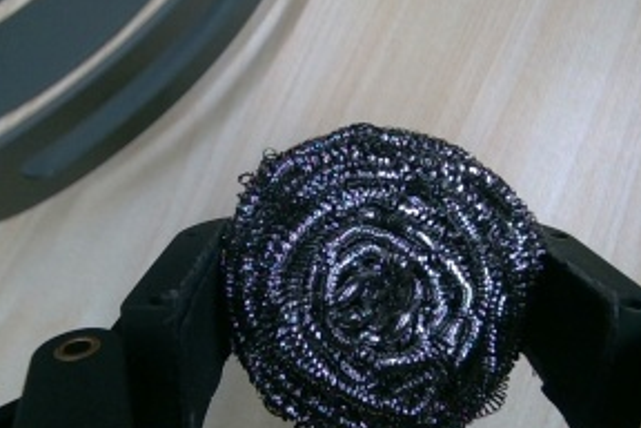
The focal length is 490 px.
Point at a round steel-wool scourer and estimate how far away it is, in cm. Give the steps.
Pixel: (383, 250)
Edges: (225, 248), (520, 326)
Size in the image = sqrt((520 - 225)**2 + (326 - 248)**2) = 305 px
Physical size ~ 5.3 cm
Depth = focal length * physical size / size in the image = 490 * 5.3 / 305 = 8.5 cm
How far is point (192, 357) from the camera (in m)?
0.073
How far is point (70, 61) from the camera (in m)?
0.174
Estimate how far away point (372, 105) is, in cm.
17.3
